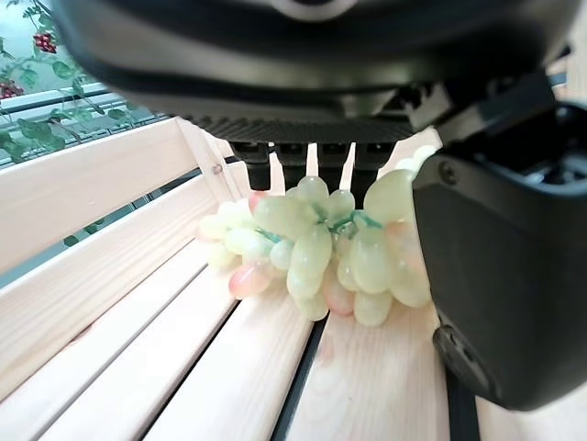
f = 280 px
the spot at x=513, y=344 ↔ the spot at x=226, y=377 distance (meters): 0.104
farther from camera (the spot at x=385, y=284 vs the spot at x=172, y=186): spot at x=172, y=186
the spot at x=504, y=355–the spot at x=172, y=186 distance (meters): 0.374
